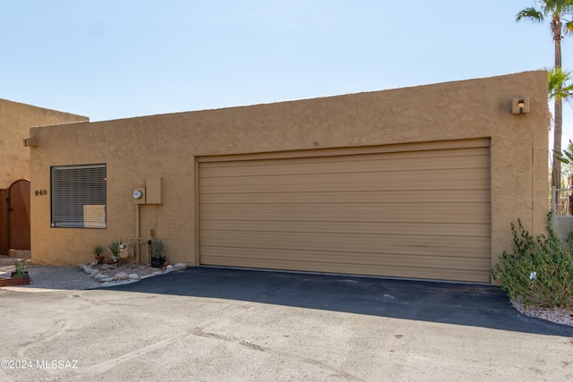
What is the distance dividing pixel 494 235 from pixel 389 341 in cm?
366

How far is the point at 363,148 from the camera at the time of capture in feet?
27.2

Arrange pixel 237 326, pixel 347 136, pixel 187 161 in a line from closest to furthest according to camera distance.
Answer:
1. pixel 237 326
2. pixel 347 136
3. pixel 187 161

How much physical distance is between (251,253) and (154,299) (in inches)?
113

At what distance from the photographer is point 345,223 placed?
8.48 m

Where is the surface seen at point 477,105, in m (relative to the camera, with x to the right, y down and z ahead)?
(3.30, -1.49, 7.39)

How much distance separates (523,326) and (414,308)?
137 centimetres

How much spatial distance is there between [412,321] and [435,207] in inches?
116

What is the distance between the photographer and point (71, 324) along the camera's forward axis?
18.2ft

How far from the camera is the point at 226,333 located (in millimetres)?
5055

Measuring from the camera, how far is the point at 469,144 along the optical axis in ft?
24.8

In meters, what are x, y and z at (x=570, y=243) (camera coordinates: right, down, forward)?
(4.53, 0.84, 6.81)

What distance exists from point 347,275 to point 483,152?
3383 mm

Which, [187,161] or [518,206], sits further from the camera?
[187,161]

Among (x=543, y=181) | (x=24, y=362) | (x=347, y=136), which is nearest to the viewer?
(x=24, y=362)

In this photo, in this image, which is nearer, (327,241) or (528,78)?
(528,78)

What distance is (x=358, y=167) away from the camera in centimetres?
840

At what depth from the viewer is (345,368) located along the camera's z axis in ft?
13.2

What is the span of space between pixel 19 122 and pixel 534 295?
15.0 m

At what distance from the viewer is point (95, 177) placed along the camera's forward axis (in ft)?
35.8

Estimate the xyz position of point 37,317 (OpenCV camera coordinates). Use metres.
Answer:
(-3.47, 1.75, 5.94)

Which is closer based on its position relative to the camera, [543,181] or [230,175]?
[543,181]

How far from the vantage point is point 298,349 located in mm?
4512
